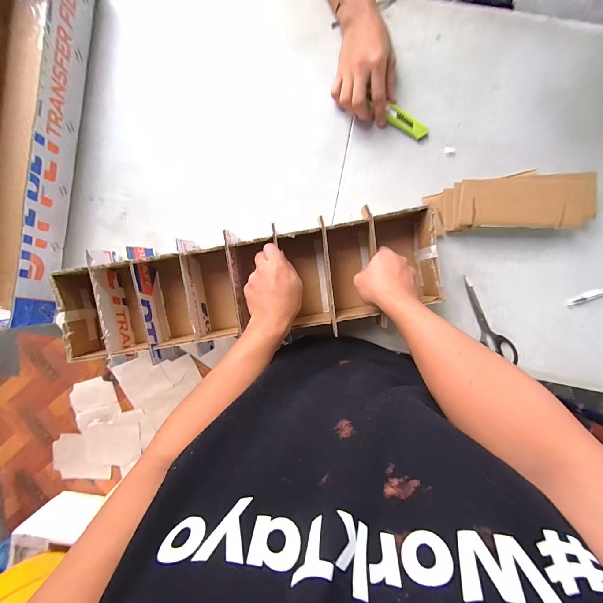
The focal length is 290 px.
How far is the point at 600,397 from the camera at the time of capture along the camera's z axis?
4.707 feet

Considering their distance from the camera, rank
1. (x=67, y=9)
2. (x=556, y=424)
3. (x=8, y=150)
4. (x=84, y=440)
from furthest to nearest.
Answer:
(x=84, y=440) → (x=8, y=150) → (x=67, y=9) → (x=556, y=424)

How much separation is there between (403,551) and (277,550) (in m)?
0.068

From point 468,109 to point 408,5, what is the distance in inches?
7.92

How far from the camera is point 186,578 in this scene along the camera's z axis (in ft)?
0.444

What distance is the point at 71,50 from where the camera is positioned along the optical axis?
47.9 cm

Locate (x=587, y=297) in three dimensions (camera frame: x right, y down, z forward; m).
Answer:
(0.509, -0.007, 0.510)

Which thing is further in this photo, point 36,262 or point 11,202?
point 11,202

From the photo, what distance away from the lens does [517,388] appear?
0.247 meters

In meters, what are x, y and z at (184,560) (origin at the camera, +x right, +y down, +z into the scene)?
(-0.058, 0.129, 0.143)

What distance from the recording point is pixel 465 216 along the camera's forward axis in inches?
18.85

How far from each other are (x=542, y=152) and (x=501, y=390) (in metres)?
0.497

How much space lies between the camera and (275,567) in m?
0.138

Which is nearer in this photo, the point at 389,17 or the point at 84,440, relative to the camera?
the point at 389,17

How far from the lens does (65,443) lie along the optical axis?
1449 mm

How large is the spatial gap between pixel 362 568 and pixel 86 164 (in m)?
0.696

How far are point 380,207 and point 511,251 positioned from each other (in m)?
0.248

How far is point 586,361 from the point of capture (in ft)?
1.694

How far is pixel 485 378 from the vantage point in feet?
0.874

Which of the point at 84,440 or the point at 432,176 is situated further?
the point at 84,440

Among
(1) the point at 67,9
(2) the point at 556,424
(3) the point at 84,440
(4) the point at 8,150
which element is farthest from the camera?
(3) the point at 84,440

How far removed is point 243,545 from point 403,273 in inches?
14.07

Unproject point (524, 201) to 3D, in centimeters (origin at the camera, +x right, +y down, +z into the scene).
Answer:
(37.1, -16.6, 47.7)
